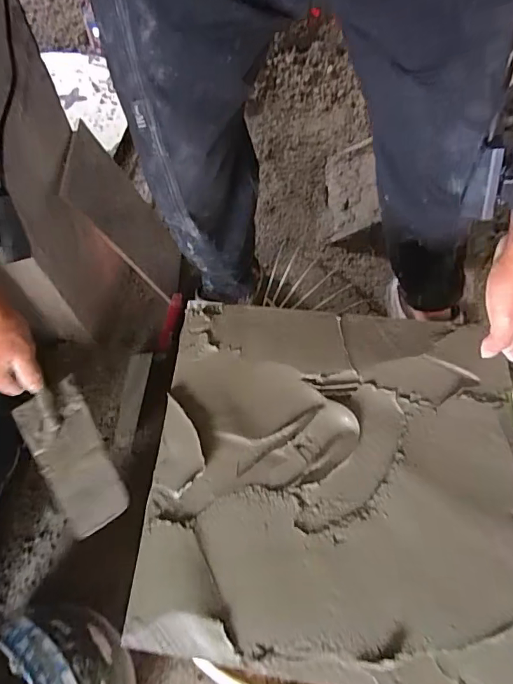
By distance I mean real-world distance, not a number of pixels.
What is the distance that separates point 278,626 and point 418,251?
1.919ft

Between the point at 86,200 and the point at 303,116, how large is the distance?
2.558 ft

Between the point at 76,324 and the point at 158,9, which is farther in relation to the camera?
the point at 76,324

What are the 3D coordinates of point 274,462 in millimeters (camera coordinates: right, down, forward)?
(18, 136, 518)

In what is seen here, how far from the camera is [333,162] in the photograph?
3.830ft

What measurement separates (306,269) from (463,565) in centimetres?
71.0

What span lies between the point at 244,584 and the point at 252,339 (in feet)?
0.91

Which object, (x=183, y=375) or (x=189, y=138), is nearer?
(x=189, y=138)

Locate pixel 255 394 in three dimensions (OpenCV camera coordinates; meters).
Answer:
(-0.004, 0.064, 0.553)

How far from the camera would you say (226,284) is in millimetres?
850

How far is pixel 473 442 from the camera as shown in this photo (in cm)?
53.1

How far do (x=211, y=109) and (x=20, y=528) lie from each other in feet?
2.55

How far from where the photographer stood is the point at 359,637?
0.45 m

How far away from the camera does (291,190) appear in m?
1.16

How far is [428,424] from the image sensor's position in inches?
21.18

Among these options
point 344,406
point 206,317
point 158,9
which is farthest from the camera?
point 206,317

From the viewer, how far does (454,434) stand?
534mm

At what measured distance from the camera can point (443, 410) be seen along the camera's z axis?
1.790 ft

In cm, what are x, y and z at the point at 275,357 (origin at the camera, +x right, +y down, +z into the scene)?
(2.1, 2.0, 57.2)

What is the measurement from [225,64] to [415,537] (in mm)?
501

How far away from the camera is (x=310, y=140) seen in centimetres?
124.4

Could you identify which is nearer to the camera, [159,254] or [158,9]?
[158,9]

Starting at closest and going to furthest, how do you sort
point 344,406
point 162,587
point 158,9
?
point 158,9 < point 162,587 < point 344,406
